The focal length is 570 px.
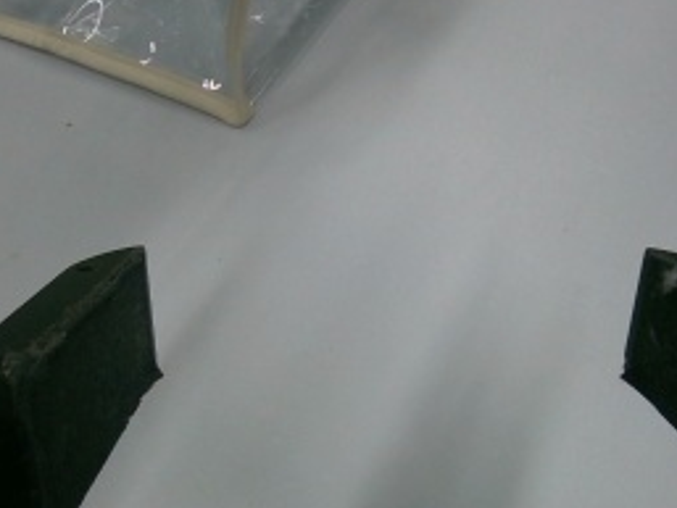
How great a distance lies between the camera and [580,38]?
28.5 centimetres

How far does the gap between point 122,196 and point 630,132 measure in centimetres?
22.5

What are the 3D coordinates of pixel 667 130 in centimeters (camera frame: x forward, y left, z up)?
(25.5, -14.9, 5.6)

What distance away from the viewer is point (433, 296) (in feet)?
0.712

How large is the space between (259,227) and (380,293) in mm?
56

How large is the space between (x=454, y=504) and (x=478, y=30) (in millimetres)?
223

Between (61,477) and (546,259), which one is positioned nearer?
(61,477)

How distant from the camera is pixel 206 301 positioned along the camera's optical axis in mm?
216

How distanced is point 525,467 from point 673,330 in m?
0.118

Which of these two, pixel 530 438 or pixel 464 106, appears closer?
pixel 530 438

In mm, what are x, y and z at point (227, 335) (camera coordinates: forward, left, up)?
(209, 40, -30)

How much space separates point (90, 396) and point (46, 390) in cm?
1.1

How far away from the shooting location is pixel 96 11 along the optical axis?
0.293m

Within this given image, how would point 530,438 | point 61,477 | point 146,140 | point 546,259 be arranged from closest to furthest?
1. point 61,477
2. point 530,438
3. point 546,259
4. point 146,140

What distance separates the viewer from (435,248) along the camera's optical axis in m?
0.227

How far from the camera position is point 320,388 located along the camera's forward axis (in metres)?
0.200

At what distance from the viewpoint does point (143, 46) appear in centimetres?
28.1

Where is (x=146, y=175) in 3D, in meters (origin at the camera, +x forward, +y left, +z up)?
(0.244, 0.082, 0.034)

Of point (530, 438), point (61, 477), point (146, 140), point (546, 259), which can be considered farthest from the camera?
point (146, 140)

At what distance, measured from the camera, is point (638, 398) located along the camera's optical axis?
0.197 m

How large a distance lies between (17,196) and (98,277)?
0.611 feet

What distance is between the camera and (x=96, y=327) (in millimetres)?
78
